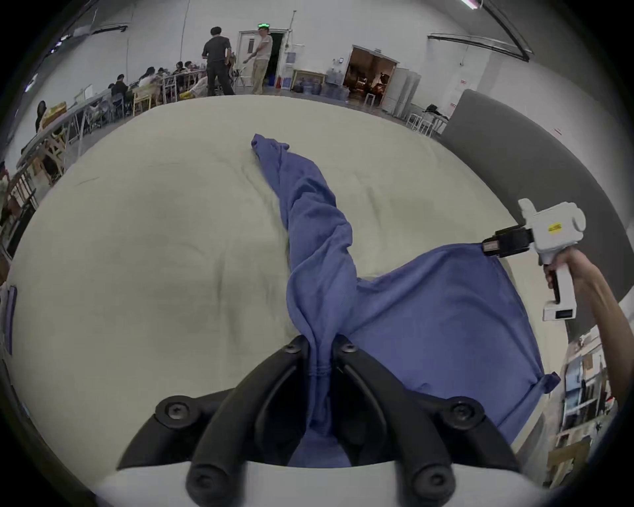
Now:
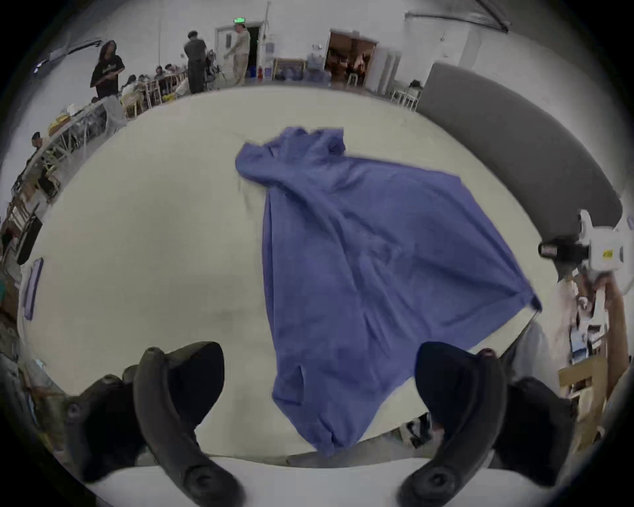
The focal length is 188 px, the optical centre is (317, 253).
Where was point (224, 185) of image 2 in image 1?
[203, 282]
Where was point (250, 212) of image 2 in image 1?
[246, 356]
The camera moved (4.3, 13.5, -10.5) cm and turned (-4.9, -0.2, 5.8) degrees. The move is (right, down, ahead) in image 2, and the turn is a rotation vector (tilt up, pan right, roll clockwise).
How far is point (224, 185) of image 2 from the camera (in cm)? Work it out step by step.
Same point in image 1: (203, 282)
Lens distortion: too large to triangulate
Depth by eye ≈ 26.7 cm
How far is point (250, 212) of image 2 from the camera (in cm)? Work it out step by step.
Same point in image 1: (246, 356)
Lens distortion: too large to triangulate
Depth by eye ≈ 24.4 cm
